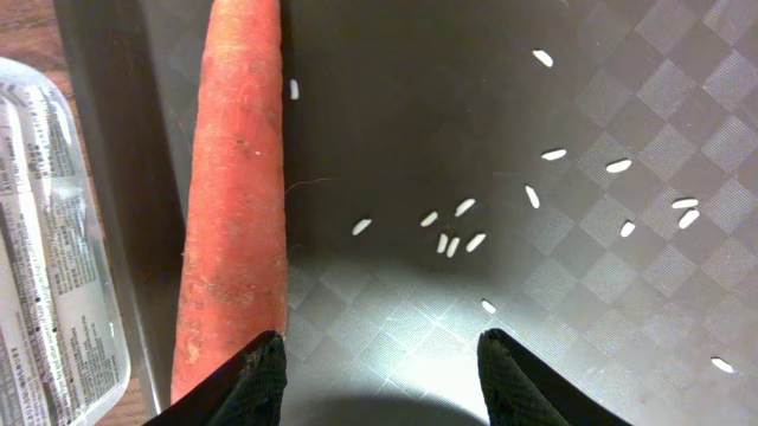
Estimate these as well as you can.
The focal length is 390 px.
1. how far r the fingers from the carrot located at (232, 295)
~39 mm
